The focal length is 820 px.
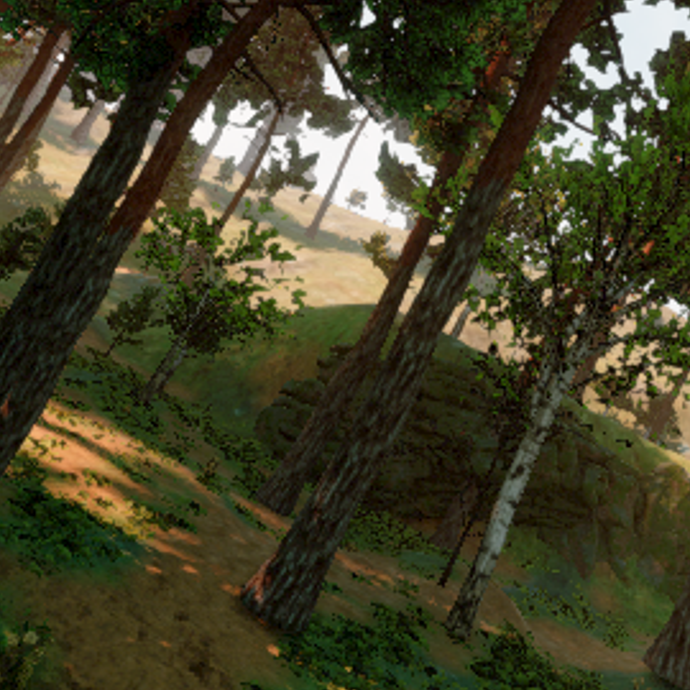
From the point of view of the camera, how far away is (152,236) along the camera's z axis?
29670mm

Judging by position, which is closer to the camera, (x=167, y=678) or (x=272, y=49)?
(x=167, y=678)

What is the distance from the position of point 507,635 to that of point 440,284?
12.3 meters

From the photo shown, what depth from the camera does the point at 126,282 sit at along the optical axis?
50.1 metres

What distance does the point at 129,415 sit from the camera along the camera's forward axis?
94.8ft

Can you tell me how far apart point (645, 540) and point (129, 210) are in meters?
32.9

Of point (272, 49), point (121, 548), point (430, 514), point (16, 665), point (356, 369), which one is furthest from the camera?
point (272, 49)

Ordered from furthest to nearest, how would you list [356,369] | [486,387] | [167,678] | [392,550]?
[486,387] → [392,550] → [356,369] → [167,678]

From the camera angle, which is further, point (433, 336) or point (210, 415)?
point (210, 415)

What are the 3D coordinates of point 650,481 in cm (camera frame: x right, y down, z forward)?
(1578, 696, 4139)

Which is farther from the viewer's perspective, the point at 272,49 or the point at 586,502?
the point at 272,49

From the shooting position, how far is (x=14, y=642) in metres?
13.0

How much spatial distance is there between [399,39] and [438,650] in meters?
14.6

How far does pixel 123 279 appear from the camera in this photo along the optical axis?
1981 inches

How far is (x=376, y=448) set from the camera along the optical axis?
18503 mm

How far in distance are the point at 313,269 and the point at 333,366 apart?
31.6 metres

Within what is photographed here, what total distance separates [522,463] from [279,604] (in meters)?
8.14

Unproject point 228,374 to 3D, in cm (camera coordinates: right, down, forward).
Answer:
(-513, 109, 4073)

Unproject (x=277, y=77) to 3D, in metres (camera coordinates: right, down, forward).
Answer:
(-3.96, -16.24, 49.04)

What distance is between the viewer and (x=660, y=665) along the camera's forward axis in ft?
89.3

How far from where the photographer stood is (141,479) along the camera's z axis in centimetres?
2255

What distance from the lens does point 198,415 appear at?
3736cm

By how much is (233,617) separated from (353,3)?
13.5 metres
